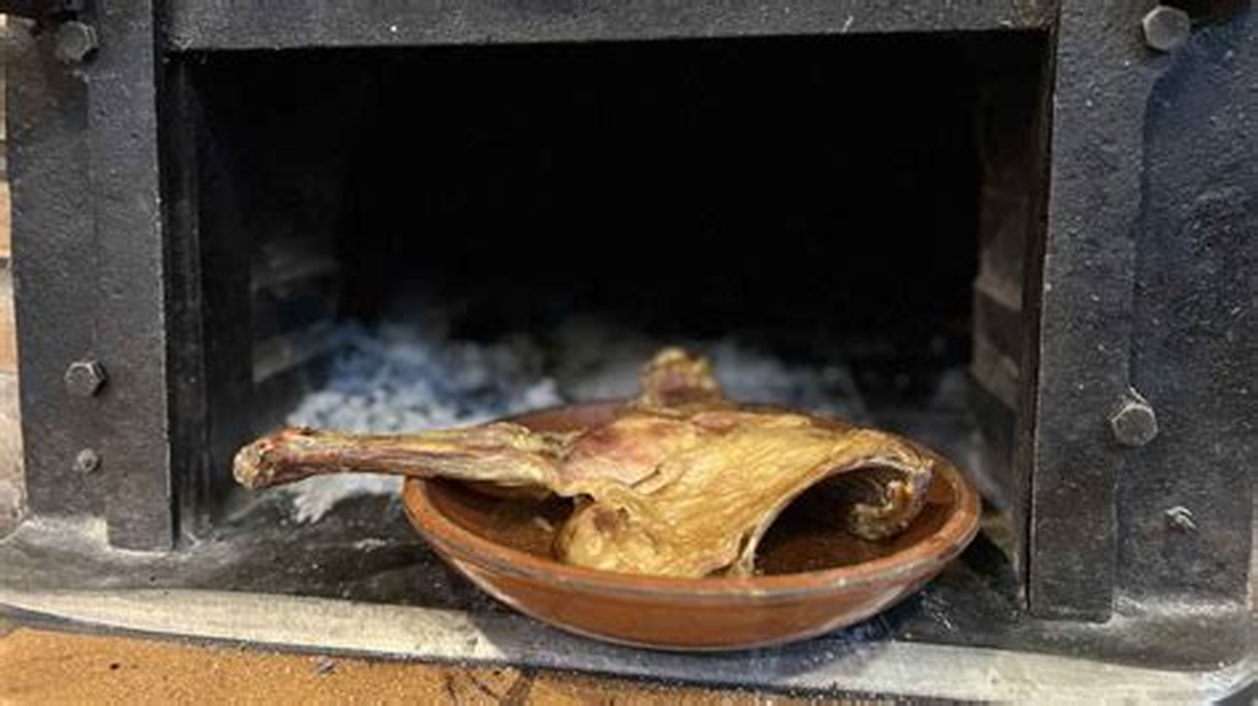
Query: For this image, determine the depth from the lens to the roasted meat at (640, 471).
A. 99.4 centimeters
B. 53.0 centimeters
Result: A. 99.4 centimeters
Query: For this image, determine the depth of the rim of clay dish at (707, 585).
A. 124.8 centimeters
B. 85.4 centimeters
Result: B. 85.4 centimeters
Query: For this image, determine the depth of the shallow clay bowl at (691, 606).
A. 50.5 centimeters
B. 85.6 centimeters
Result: B. 85.6 centimeters
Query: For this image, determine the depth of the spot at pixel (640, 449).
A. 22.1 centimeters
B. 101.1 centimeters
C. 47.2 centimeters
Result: B. 101.1 centimeters
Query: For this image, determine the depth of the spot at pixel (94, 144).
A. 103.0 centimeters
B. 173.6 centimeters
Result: A. 103.0 centimeters
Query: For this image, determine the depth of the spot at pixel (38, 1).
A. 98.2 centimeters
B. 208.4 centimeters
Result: A. 98.2 centimeters
